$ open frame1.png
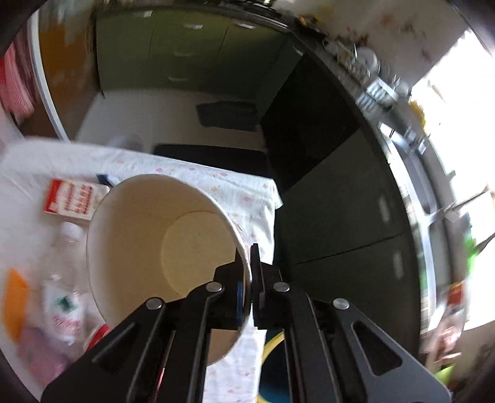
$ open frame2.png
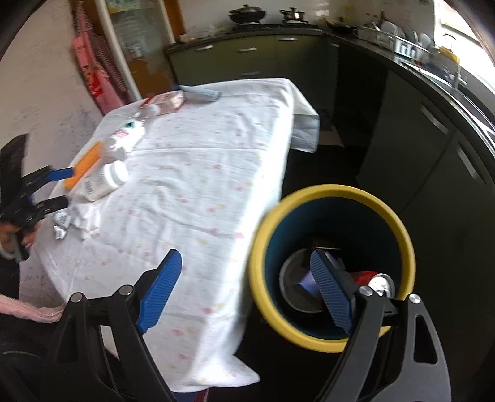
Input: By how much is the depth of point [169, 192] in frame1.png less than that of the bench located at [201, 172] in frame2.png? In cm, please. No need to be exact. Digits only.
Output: 14
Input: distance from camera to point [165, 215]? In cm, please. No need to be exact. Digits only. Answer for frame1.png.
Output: 15
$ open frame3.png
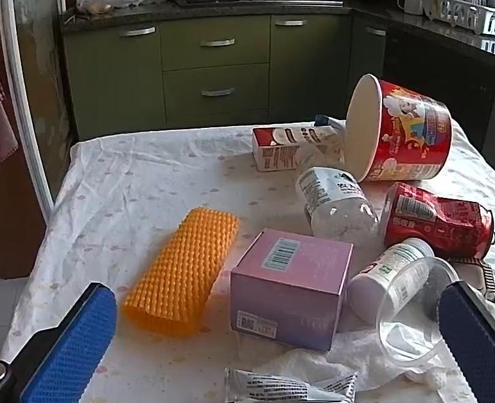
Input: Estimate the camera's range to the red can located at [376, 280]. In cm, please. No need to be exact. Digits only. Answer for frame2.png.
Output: 18
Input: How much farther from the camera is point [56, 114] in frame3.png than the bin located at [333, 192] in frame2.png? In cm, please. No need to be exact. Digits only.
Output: 107
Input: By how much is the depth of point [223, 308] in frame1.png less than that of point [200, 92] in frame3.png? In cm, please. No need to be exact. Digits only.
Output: 156
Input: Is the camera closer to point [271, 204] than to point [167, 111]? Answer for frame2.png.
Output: Yes.
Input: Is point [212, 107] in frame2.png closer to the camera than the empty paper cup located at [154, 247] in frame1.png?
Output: No.
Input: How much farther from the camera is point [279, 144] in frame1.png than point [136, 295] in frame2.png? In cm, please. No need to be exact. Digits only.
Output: 105
